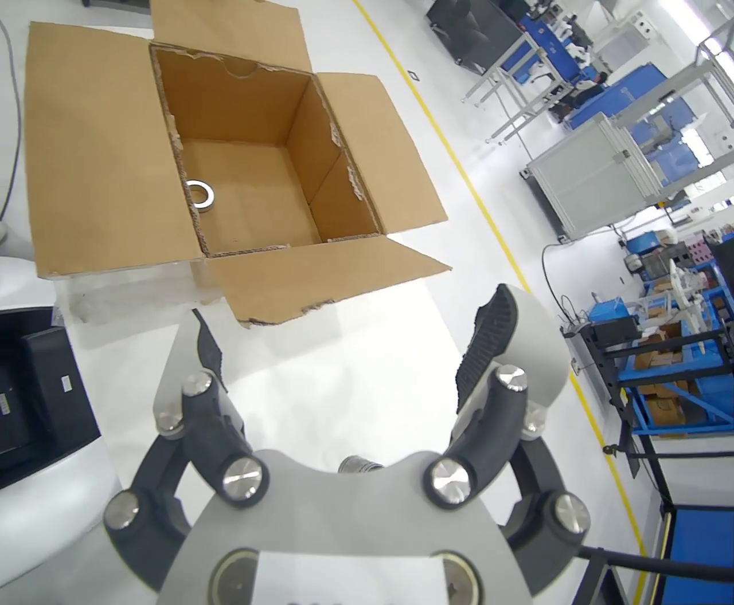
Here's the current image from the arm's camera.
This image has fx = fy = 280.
how far is the spot at pixel (x=599, y=250) from the spot at pixel (x=221, y=233) in real life
[m] Number only. 4.84
farther from camera: the spot at pixel (x=599, y=250) or the spot at pixel (x=147, y=20)? spot at pixel (x=599, y=250)
Depth comparison between the spot at pixel (x=572, y=256) and the spot at pixel (x=221, y=233): which is farther? spot at pixel (x=572, y=256)
